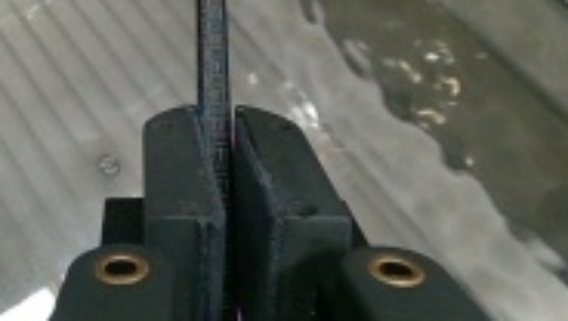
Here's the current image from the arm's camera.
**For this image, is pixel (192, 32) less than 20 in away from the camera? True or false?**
true

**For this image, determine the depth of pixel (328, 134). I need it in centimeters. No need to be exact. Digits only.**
24

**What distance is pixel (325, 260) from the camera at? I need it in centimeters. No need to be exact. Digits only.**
8

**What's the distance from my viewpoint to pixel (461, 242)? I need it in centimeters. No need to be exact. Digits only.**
23

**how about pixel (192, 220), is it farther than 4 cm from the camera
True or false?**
true

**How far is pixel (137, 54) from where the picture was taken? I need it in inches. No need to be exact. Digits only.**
9

